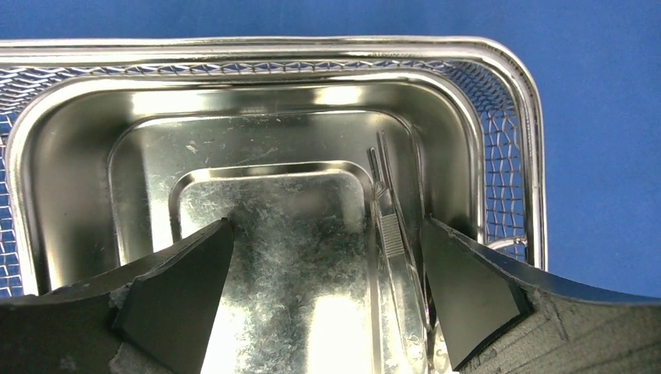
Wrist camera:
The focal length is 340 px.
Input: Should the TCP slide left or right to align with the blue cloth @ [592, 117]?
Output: right
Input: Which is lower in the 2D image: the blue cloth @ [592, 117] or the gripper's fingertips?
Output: the gripper's fingertips
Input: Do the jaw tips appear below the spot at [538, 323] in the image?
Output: no
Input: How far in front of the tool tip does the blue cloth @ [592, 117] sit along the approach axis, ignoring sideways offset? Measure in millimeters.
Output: ~72 mm
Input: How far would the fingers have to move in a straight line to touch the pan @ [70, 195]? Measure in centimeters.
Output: ~10.3 cm
